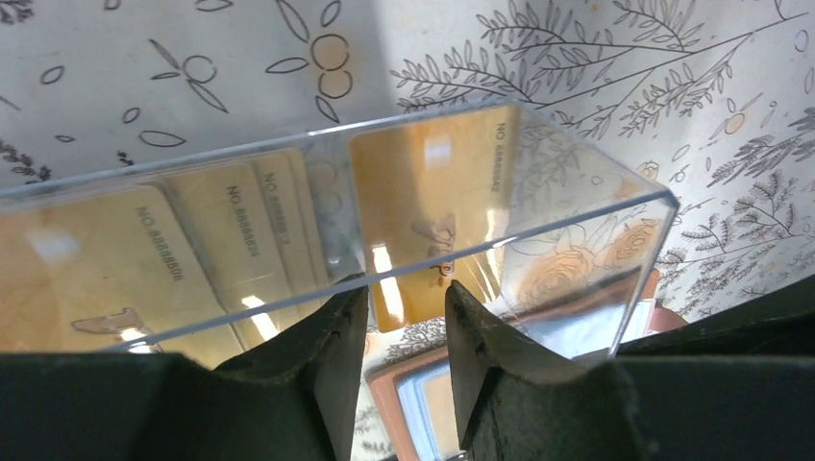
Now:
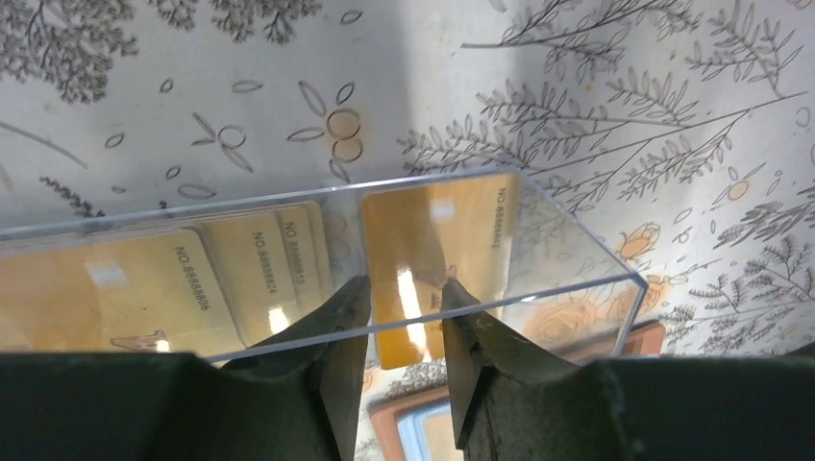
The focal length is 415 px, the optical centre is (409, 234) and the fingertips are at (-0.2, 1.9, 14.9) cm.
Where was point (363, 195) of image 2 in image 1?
[353, 136]
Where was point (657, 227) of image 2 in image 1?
[656, 165]
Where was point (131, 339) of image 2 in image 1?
[95, 321]
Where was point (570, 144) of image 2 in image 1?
[574, 74]
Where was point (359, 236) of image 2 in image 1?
[350, 186]
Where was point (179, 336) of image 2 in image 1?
[151, 313]
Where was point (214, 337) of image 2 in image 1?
[192, 309]
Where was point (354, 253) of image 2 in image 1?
[346, 205]
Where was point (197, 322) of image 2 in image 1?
[171, 294]
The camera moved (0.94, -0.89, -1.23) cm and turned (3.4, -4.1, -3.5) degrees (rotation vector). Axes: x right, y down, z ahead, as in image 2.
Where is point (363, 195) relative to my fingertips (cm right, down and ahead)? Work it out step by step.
Same point in image 1: (353, 136)
Lens distortion: small
Without the rotation = (353, 136) rotated by (-3.4, 4.1, 3.5) degrees = (389, 160)
Shift in y = 160 - 195 = -35 px
Pixels from centre = 160 - 234 = -74 px
Depth = (focal length * move down - pixels from centre * move ahead) / shift = (415 * (-0.89) - (-74) * (-1.23)) / (-35) = (-369.35 - 91.02) / (-35) = -460.37 / (-35) = 13.2 cm
Right of the camera = (x - centre x) * depth / focal length = (363 - 409) * 13.2 / 415 = -1.5 cm
Down from the camera = (y - centre y) * depth / focal length = (195 - 234) * 13.2 / 415 = -1.2 cm
Offset = (right, down, depth) - fingertips = (-1.5, -1.2, 13.2) - (-0.2, 1.9, 14.9) = (-1.3, -3.1, -1.7) cm
Would closing now pinch that exact spot? no
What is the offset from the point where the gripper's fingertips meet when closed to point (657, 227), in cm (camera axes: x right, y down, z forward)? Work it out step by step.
Same point in image 1: (656, 165)
Lens distortion: small
Without the rotation = (656, 165) rotated by (-3.4, 4.1, 3.5) degrees = (699, 204)
Shift in x = 699 - 657 = 42 px
Pixels from centre = 699 - 409 = 290 px
Depth = (focal length * move right - pixels from centre * move ahead) / shift = (415 * 0.94 - 290 * (-1.23)) / 42 = (390.1 - (-356.7)) / 42 = 746.8 / 42 = 17.8 cm
Right of the camera ≈ 10.8 cm
Down from the camera ≈ -0.3 cm
Offset = (right, down, depth) - fingertips = (10.8, -0.3, 17.8) - (-0.2, 1.9, 14.9) = (11.0, -2.2, 2.9) cm
Would closing now pinch that exact spot? no
